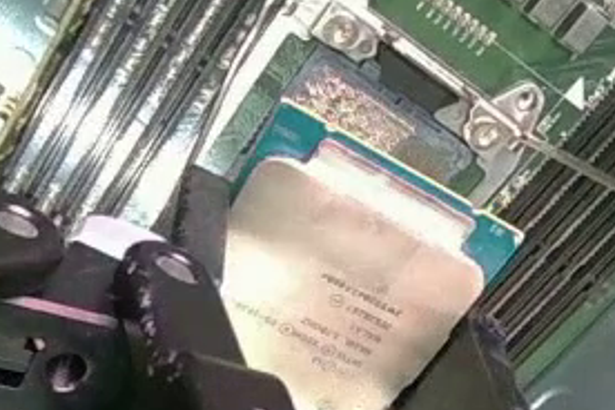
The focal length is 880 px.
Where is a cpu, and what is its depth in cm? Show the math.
Pixel: (377, 306)
Edge pixels: (227, 215), (443, 345)
Apparent span = sqrt((443 - 227)**2 + (345 - 215)**2) = 252 px
Actual span ~ 4.3 cm
Distance from the camera = focal length * actual span / apparent span = 880 * 4.3 / 252 = 15.0 cm
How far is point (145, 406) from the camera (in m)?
0.094
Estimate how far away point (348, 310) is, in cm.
14.5
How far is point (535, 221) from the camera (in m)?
0.249
